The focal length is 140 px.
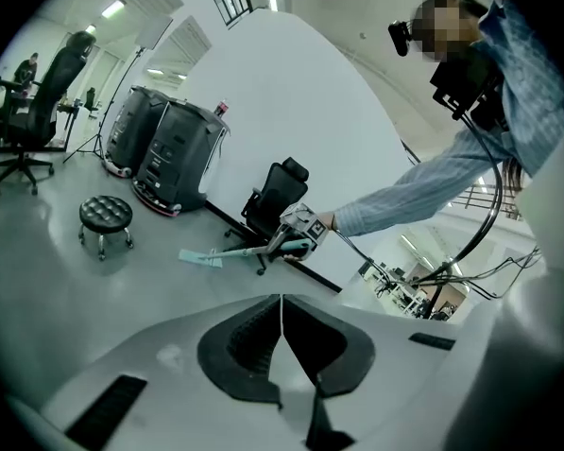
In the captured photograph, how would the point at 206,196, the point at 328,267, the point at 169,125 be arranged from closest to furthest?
1. the point at 169,125
2. the point at 206,196
3. the point at 328,267

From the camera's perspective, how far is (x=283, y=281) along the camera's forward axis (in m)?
1.530

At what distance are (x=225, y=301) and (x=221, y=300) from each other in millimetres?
28

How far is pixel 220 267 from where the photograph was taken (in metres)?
1.146

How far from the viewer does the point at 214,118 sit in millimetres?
1055

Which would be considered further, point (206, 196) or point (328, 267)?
point (328, 267)

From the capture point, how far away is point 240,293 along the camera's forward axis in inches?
40.43

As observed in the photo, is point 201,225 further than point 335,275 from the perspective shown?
No

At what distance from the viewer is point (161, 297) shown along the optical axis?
60.1 cm

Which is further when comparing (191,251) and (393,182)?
(393,182)

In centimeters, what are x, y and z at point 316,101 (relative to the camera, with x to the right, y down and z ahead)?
(41.5, -150.4, 137.8)

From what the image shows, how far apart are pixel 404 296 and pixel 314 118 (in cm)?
639.3

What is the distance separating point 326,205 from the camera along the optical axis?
5.724ft

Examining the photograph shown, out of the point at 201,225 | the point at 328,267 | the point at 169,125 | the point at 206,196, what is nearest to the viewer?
the point at 169,125

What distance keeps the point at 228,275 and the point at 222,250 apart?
0.330 meters

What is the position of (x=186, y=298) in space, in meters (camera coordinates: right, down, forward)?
(-0.578, 0.443, 0.709)

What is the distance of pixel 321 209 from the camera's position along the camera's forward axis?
5.775ft

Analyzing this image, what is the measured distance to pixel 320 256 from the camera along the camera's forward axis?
6.238ft

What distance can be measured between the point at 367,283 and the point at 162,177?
5329 millimetres

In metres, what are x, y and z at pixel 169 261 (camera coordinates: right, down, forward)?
(-0.797, 0.255, 0.835)

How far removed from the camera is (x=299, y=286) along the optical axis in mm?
1604

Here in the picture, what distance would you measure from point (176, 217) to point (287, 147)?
58.44 inches

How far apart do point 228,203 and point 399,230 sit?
16.935 ft
